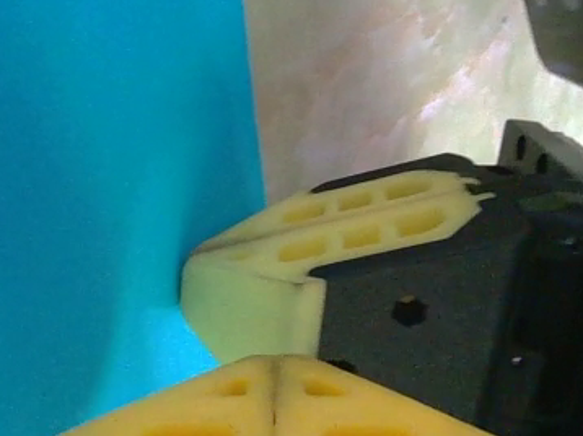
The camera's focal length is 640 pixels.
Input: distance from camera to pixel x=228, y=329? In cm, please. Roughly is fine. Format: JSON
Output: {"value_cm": 13}
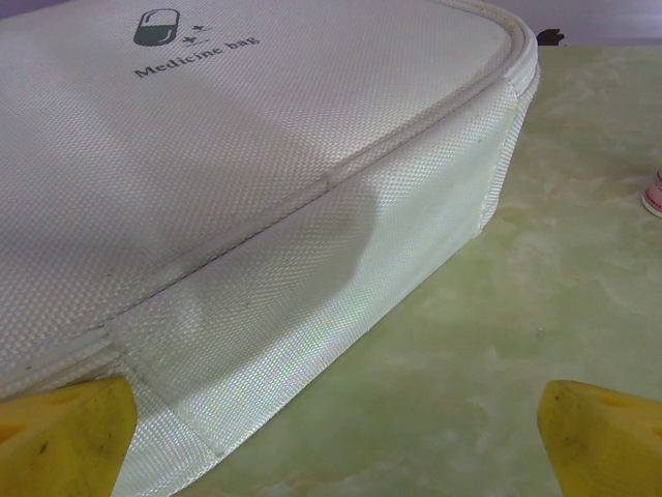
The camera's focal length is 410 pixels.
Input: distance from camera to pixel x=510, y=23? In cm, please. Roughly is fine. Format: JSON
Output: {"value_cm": 17}
